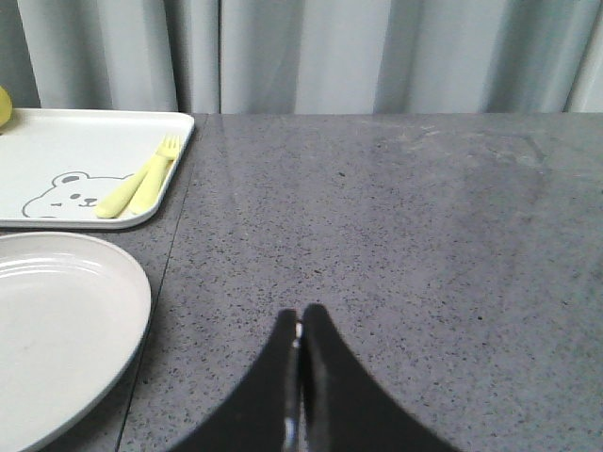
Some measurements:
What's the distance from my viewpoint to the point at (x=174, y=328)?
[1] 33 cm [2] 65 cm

1

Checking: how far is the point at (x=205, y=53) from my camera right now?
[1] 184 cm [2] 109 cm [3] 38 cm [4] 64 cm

4

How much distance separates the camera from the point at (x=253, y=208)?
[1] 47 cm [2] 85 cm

1

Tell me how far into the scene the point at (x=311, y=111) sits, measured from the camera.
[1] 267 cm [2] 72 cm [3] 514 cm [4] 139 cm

2

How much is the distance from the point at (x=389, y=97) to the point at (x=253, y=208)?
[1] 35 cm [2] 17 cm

1

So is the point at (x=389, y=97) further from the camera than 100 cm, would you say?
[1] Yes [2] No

2

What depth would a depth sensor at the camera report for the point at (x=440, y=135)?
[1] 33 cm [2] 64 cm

2

